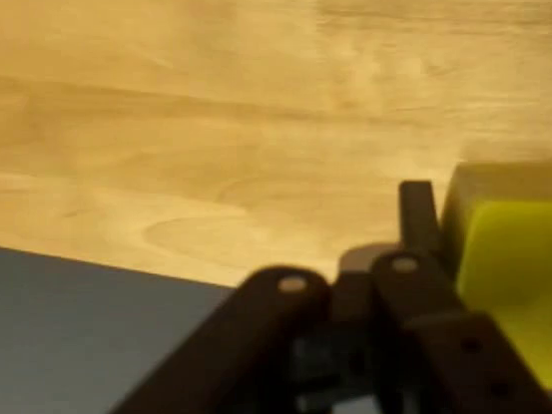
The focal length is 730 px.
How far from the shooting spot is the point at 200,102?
499 mm

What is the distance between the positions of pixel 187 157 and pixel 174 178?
2.3cm

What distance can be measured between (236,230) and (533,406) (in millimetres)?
470

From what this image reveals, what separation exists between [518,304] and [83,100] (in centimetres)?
44.9

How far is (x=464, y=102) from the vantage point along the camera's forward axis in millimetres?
422

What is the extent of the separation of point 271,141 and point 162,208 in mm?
116

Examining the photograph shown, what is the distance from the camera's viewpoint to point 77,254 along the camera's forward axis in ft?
2.06

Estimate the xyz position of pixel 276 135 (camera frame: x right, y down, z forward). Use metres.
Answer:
(0.001, -0.048, 0.488)

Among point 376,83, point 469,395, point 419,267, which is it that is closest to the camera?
point 469,395

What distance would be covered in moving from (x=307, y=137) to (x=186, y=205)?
0.397 feet

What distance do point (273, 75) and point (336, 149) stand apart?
6.2 cm

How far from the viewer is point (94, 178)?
0.57 m

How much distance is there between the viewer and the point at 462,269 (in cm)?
13.7

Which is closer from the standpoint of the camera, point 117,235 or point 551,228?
point 551,228

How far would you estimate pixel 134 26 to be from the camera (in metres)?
0.49

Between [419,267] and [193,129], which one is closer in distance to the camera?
[419,267]

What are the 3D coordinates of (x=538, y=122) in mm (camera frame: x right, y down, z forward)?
(153, -50, 409)

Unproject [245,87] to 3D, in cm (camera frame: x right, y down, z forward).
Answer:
(-1.9, -7.7, 47.8)

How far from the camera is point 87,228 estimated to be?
607 mm

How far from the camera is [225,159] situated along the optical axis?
1.695ft

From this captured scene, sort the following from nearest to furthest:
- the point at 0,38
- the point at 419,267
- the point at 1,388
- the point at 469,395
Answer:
1. the point at 469,395
2. the point at 419,267
3. the point at 0,38
4. the point at 1,388

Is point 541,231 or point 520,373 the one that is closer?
point 520,373

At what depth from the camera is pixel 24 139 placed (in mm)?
581
